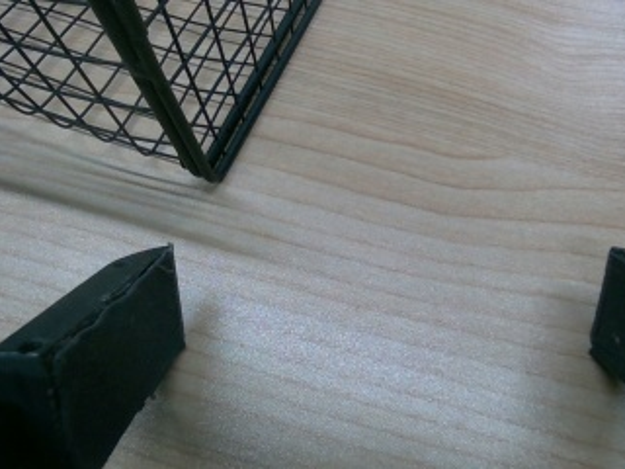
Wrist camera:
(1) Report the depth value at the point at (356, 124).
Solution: Around 0.123 m.
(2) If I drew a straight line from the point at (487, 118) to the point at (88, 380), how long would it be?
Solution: Around 0.115 m.
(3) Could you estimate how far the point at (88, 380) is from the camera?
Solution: Roughly 0.060 m from the viewpoint.
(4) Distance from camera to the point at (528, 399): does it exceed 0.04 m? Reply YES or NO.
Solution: YES
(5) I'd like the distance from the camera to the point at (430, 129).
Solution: I'd say 0.120 m.
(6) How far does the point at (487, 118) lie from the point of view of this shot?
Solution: Estimated at 0.120 m.
